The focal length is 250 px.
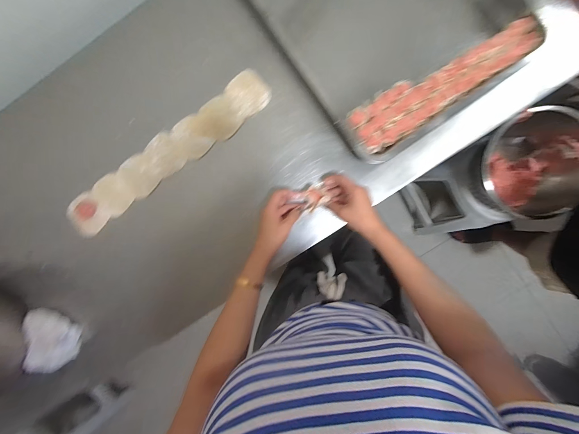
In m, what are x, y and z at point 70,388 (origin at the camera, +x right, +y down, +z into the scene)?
(-0.477, 0.373, 0.545)

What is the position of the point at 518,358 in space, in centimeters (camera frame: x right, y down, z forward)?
(110.0, 67.9, 120.6)

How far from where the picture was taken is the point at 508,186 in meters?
0.730

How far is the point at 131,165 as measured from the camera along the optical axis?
20.77 inches

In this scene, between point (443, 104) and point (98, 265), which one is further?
point (98, 265)

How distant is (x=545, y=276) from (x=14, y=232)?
1507mm

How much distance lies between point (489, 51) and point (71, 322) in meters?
0.970

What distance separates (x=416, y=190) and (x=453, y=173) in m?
0.303

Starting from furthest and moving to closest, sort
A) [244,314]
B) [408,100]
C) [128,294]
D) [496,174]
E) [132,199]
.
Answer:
[496,174], [128,294], [132,199], [408,100], [244,314]

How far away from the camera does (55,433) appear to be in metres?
1.274

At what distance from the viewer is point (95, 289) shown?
546mm

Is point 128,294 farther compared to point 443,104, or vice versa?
point 128,294

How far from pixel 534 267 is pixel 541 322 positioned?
0.646 metres

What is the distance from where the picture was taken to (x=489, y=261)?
1.247 meters

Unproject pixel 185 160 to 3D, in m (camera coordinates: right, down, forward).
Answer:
(-0.215, -0.116, 0.517)

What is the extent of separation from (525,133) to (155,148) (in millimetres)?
1061

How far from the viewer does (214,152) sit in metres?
0.522

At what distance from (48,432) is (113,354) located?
1276 mm

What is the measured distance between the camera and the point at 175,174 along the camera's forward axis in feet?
1.721

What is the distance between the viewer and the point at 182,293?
25.60 inches

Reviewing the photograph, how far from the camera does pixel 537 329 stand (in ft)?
4.011

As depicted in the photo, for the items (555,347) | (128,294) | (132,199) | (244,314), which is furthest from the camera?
(555,347)
